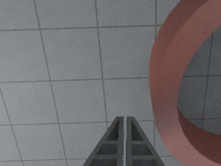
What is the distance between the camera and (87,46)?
115 millimetres

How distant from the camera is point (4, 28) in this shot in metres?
0.114

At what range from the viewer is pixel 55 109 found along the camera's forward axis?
13.2 cm

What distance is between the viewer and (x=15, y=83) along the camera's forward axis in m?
0.126

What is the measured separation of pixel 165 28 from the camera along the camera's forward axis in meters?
0.102
